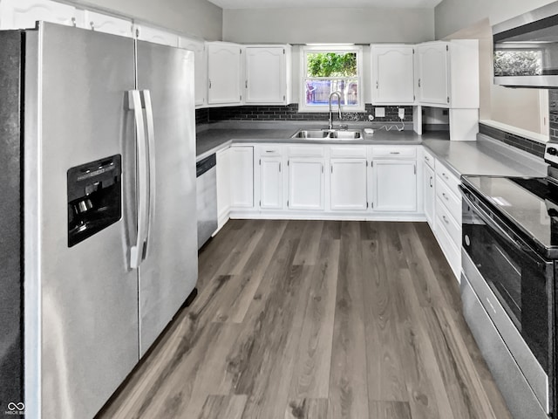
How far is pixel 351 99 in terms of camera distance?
6.11m

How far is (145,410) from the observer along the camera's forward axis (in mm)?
2104

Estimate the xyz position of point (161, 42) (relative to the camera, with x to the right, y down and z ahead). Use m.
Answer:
(-0.93, -1.32, 3.94)

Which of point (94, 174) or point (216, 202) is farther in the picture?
point (216, 202)

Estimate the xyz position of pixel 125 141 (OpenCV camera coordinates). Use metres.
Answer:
(-0.65, -0.29, 2.11)

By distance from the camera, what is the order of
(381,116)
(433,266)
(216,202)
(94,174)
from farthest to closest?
(381,116), (216,202), (433,266), (94,174)

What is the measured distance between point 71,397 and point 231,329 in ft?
3.89

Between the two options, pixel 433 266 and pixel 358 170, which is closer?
pixel 433 266

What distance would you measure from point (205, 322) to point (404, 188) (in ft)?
9.81

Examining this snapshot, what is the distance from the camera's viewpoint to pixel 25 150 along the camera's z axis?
1.56m

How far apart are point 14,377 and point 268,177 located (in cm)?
395

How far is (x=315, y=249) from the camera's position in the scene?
4426 mm

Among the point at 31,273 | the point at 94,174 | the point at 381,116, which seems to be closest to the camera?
the point at 31,273

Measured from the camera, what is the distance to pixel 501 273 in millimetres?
2086

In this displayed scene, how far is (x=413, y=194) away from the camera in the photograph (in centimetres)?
519

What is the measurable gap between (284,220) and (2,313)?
3.96m

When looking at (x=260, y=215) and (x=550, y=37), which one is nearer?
(x=550, y=37)

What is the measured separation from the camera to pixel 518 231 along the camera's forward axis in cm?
183

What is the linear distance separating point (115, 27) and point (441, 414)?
9.39ft

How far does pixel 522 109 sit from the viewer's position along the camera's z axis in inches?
196

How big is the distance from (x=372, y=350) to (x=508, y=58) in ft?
5.36

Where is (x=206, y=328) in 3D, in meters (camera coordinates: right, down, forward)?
(-0.42, 0.69, 2.88)

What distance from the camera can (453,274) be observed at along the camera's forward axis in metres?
3.67
